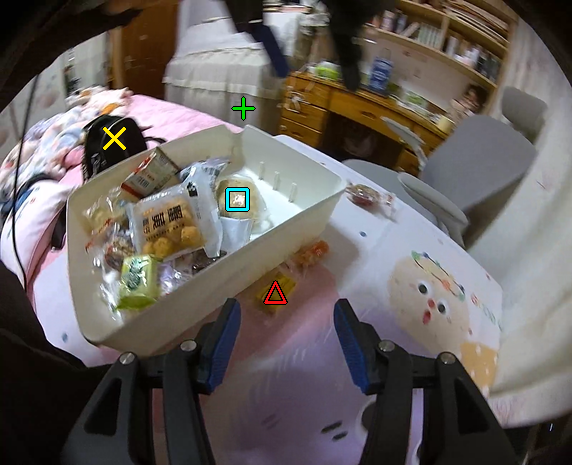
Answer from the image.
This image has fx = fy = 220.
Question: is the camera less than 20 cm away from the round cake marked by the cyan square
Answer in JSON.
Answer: {"value": false}

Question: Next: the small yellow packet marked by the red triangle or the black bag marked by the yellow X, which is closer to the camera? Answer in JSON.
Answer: {"value": "small yellow packet"}

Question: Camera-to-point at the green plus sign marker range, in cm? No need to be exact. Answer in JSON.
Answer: {"value_cm": 132}

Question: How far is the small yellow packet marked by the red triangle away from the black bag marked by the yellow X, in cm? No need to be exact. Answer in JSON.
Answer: {"value_cm": 60}

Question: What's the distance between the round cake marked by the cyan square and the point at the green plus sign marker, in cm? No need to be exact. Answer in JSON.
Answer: {"value_cm": 140}

